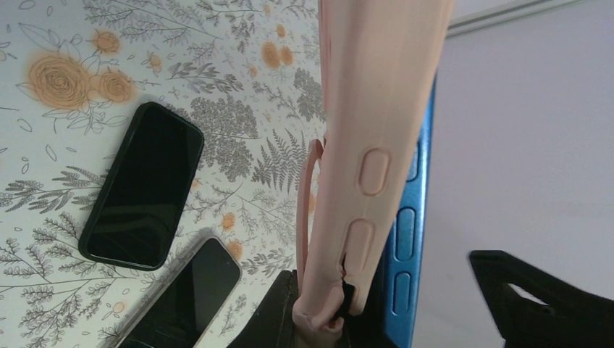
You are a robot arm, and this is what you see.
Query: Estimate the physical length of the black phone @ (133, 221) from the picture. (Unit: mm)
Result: 150 millimeters.
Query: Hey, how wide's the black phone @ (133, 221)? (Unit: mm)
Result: 75 millimeters.
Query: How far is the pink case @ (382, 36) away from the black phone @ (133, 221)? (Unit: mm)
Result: 298 millimeters.
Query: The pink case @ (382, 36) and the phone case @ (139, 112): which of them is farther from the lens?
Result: The phone case.
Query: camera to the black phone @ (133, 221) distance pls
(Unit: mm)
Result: 280 millimeters.
